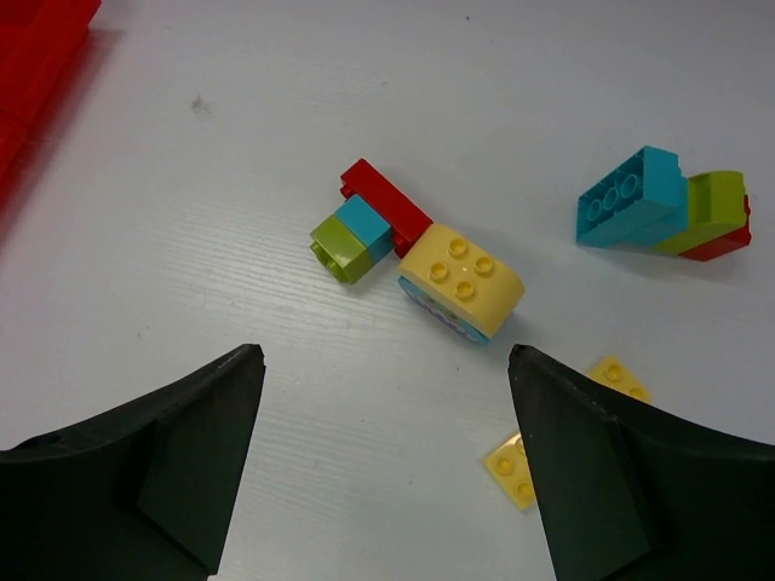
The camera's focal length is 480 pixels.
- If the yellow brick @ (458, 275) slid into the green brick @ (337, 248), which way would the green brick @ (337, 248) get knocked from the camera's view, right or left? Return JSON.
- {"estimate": "left"}
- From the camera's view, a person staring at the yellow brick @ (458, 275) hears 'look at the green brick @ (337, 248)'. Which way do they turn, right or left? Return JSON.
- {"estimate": "left"}
